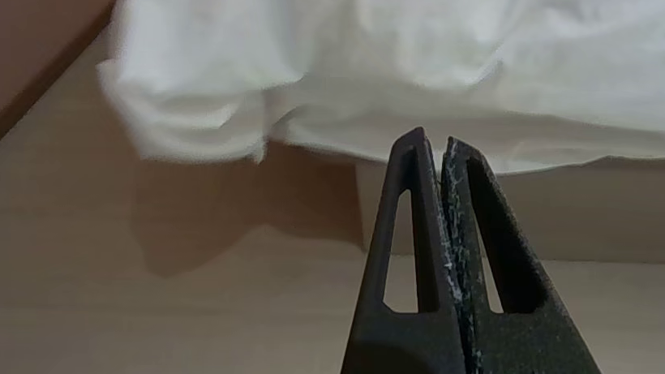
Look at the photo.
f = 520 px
(1) I need the actual distance from the point at [304, 123] to the point at [607, 55], not the on-screen one. Roughly is fine.
Solution: About 36 cm apart.
(2) What's the depth of the point at [604, 116] in this frame? Roughly is fine.
Solution: 50 cm, roughly.
(3) Compute the depth of the point at [328, 201] in camera coordinates. Roughly is fine.
Solution: Estimated at 103 cm.
(4) Estimate the distance between the camera and the point at [448, 69]. Roughly is fine.
Solution: Estimated at 50 cm.
(5) Compare the depth of the point at [304, 123] and the point at [172, 310]. Which is farther?
Solution: The point at [172, 310] is further.
